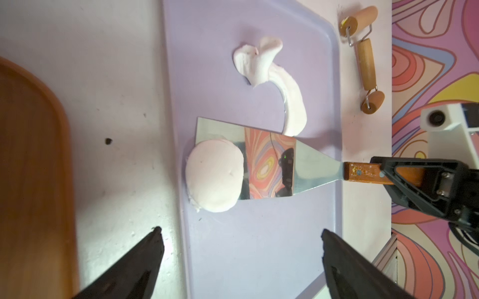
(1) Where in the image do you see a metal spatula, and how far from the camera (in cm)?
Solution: (270, 166), 19.7 centimetres
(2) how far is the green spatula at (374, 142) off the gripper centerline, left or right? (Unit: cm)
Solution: Not visible
